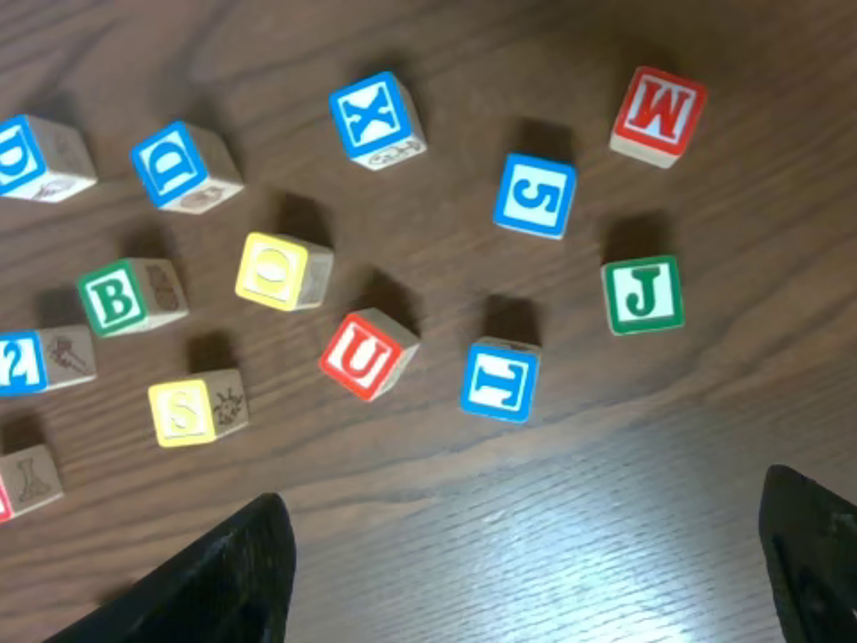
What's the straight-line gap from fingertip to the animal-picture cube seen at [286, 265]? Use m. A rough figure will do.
approx. 0.20m

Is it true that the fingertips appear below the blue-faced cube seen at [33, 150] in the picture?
yes

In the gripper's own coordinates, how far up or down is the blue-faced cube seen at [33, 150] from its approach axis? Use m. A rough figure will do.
0.03m up

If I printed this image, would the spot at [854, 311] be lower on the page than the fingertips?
no

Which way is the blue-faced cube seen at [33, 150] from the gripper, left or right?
left

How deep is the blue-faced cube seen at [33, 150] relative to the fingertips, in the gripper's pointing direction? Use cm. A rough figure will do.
approx. 20cm

